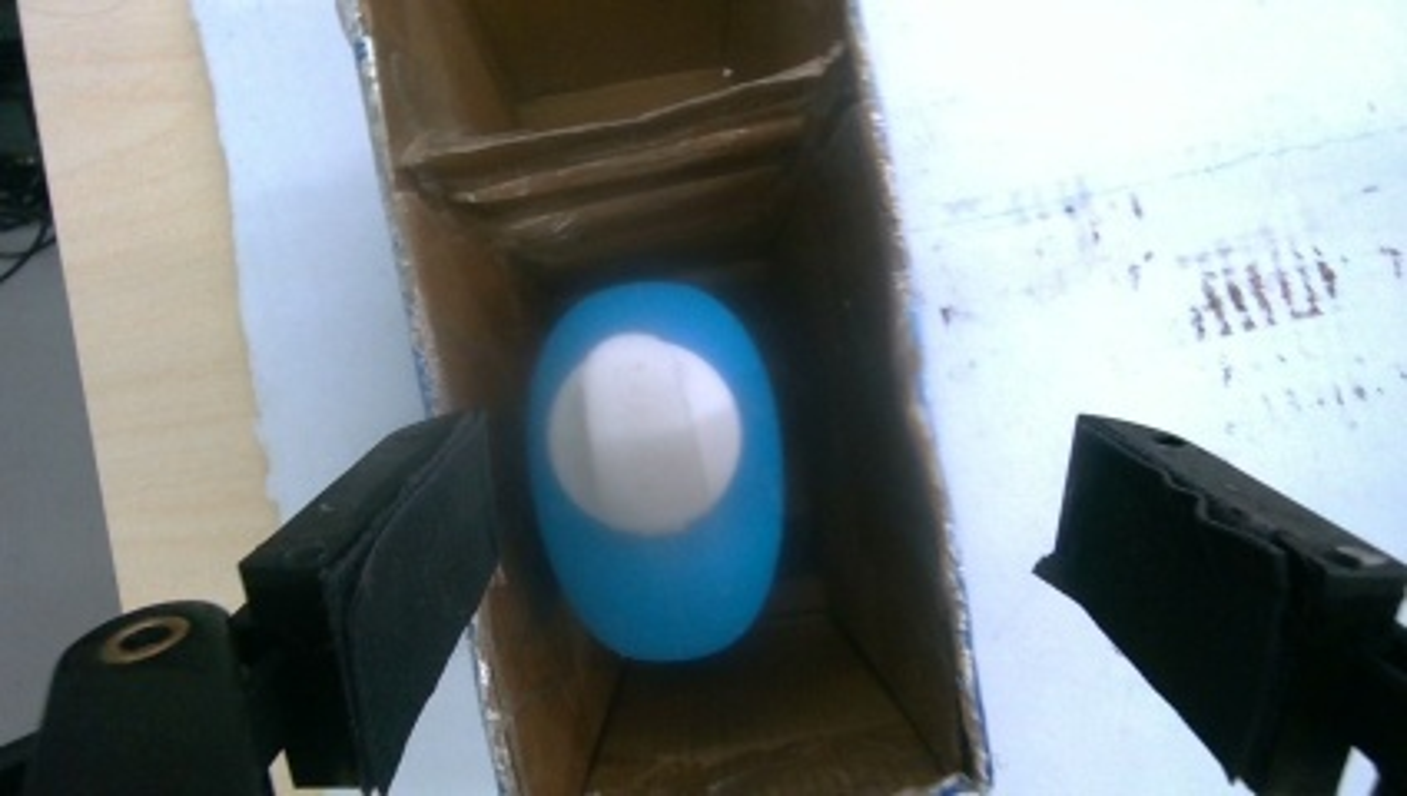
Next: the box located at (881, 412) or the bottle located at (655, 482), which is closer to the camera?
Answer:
The bottle.
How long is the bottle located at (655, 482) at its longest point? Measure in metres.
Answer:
Approximately 0.081 m.
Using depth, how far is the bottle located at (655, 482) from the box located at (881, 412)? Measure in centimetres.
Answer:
Approximately 6.3 cm.
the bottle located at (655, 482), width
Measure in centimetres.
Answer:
Approximately 5.1 cm.
